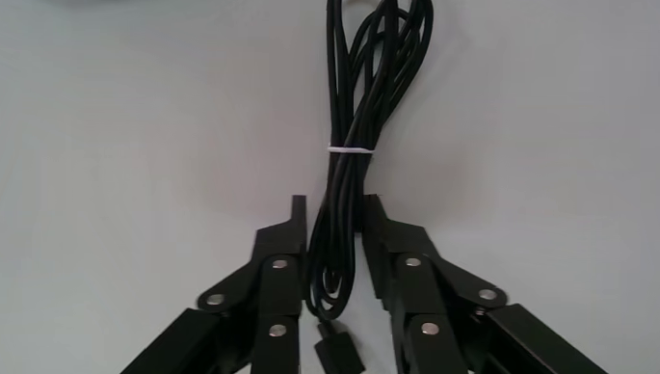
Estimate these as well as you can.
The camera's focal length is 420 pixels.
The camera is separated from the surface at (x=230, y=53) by 17.7 centimeters.
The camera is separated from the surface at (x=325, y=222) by 16.6 centimeters.
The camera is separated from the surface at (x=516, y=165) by 17.8 centimeters.
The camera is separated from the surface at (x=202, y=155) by 18.3 centimeters.
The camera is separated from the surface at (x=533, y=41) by 17.2 centimeters.
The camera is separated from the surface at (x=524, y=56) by 17.3 centimeters.
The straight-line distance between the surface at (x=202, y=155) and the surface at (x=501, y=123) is 12.7 centimeters.
